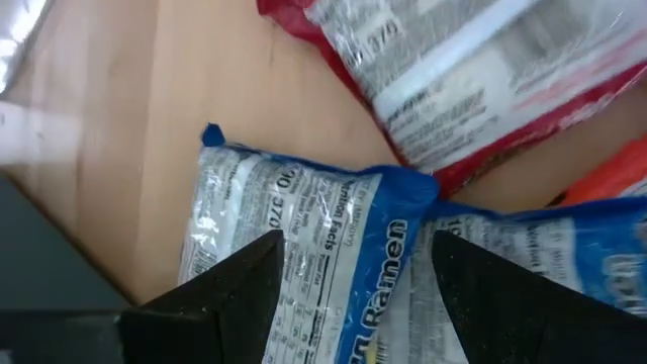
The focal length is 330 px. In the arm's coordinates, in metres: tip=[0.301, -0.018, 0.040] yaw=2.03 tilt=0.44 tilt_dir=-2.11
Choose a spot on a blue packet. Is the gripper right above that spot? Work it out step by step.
Blue packet: at (347, 213)
Spot straight below the gripper: (359, 240)
Offset right in the picture ~ -0.005 m
Offset up in the picture ~ 0.009 m
Picture right, in the arm's axes = (cos(yaw), sin(yaw)) = (cos(2.03), sin(2.03)) = (-0.443, 0.896)
Picture up, in the arm's axes = (-sin(yaw), cos(yaw)) = (-0.896, -0.443)
Move = offset right * picture right + offset up * picture up = -0.005 * (-0.443, 0.896) + 0.009 * (-0.896, -0.443) = (-0.006, -0.008) m
New position = tip + move = (0.301, -0.018) + (-0.006, -0.008) = (0.295, -0.026) m
Distance to move = sqrt((-0.006)**2 + (-0.008)**2) = 0.010 m
Lined up (within 0.02 m)? 0.010 < 0.02, so yes
